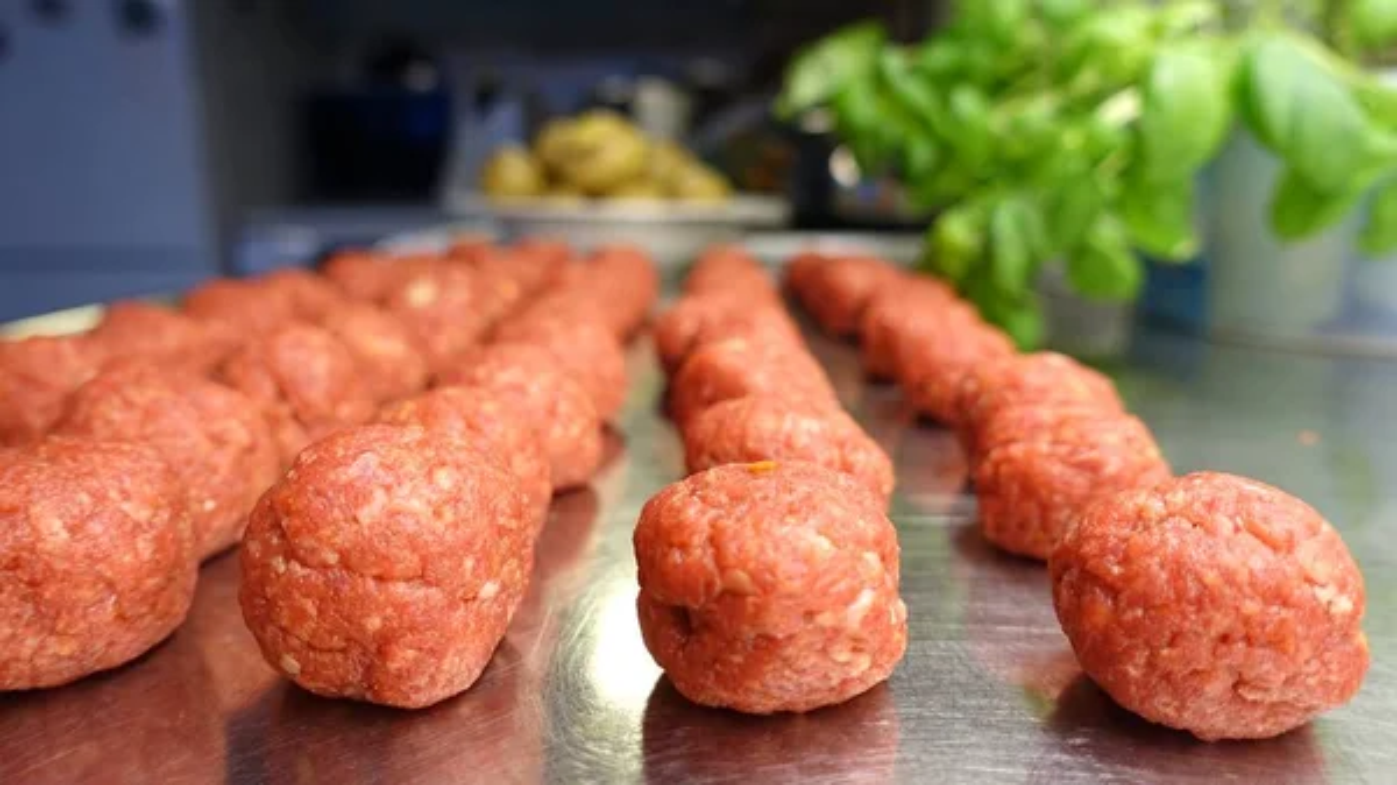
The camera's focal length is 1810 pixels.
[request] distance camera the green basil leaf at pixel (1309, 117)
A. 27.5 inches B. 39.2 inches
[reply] A.
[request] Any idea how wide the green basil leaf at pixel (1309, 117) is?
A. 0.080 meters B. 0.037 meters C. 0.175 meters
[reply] B.
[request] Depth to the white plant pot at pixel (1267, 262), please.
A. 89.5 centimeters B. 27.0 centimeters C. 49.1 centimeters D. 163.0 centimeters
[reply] A.
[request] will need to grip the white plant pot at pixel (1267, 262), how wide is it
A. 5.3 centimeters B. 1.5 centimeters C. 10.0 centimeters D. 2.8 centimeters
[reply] C.
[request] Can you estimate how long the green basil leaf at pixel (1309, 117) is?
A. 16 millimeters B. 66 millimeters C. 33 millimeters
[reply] B.
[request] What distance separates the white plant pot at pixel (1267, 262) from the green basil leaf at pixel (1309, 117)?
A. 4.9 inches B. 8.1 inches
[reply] B.
